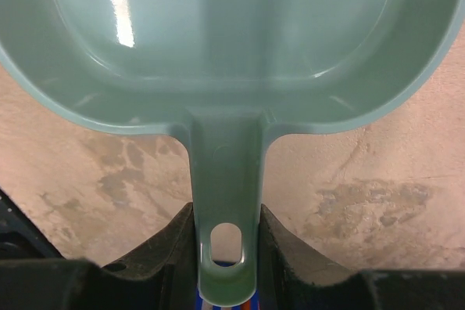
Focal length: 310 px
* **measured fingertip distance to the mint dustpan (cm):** 6.6
